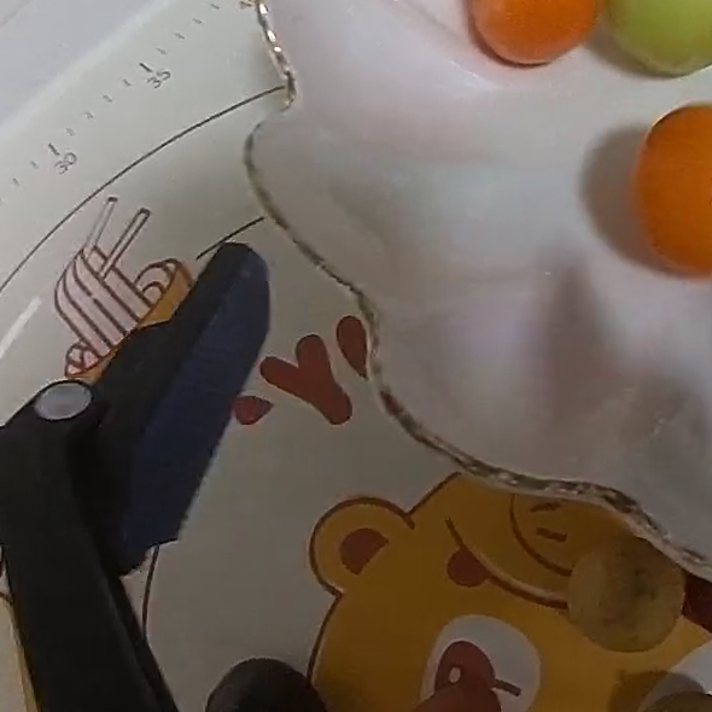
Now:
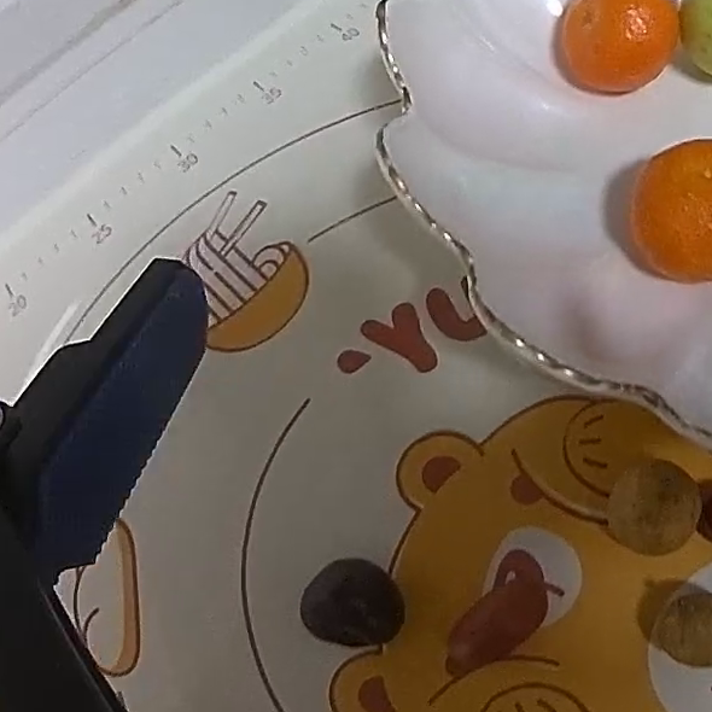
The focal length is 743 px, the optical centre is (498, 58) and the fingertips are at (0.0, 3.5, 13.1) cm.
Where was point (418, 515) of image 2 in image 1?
[338, 602]
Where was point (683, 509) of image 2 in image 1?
[663, 605]
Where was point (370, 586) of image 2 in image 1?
[284, 696]
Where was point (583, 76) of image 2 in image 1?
[507, 50]
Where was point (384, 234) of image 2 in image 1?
[283, 247]
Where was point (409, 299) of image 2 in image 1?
[316, 331]
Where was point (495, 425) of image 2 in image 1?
[425, 489]
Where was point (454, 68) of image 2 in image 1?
[354, 41]
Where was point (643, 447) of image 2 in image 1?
[608, 517]
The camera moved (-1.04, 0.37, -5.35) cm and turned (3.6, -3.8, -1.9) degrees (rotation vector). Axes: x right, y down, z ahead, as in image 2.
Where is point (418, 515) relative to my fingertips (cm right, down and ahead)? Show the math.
In image 1: (338, 602)
Lens distortion: too large to triangulate
Estimated depth ≈ 18.8 cm
Right of the camera ≈ -2.4 cm
Down from the camera ≈ 13.4 cm
Offset = (right, down, depth) - fingertips = (-2.4, 13.4, 18.8) - (0.0, 3.5, 13.1) = (-2.4, 9.9, 5.7) cm
Between the fingers? no
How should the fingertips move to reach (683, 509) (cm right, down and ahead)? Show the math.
In image 1: (663, 605)
Lens distortion: too large to triangulate
Estimated depth ≈ 16.6 cm
Right of the camera ≈ 4.9 cm
Down from the camera ≈ 11.9 cm
Offset = (right, down, depth) - fingertips = (4.9, 11.9, 16.6) - (0.0, 3.5, 13.1) = (4.9, 8.4, 3.5) cm
Between the fingers? no
